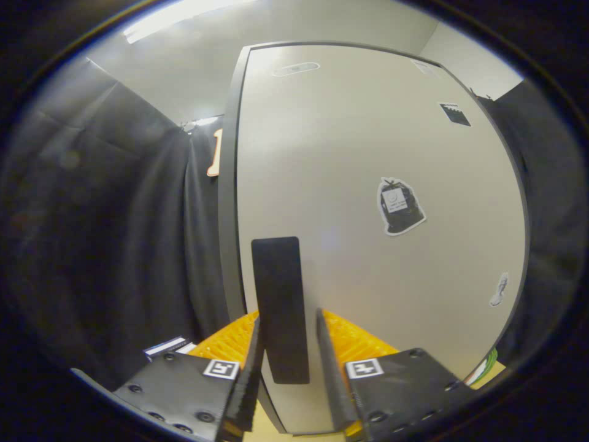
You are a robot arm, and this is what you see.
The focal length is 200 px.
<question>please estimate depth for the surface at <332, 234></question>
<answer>17.1 centimetres.</answer>
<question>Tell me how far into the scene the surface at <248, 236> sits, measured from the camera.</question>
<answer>17.2 centimetres.</answer>
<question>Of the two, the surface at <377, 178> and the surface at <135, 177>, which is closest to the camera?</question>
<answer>The surface at <377, 178>.</answer>
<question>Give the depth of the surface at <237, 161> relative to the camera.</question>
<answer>18.7 centimetres.</answer>
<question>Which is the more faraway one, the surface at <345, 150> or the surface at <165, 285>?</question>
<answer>The surface at <165, 285>.</answer>
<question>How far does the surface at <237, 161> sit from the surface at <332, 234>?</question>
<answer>12.2 centimetres.</answer>
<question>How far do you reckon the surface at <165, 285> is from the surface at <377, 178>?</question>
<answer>79.7 centimetres.</answer>
